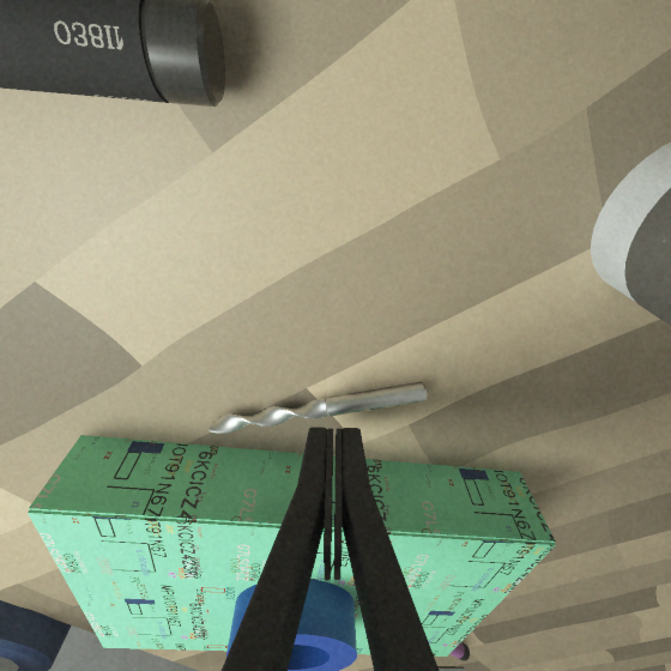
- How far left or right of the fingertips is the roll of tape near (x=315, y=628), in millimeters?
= 7 to the left
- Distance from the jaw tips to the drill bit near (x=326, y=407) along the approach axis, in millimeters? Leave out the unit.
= 14
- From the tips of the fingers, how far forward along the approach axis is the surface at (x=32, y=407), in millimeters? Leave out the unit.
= 16
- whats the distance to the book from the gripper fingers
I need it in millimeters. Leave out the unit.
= 49
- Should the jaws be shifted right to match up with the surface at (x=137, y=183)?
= Nope
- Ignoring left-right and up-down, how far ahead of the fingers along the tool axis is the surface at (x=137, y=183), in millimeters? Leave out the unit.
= 22
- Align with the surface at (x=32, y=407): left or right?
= left
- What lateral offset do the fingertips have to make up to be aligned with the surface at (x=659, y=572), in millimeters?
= 208 to the right
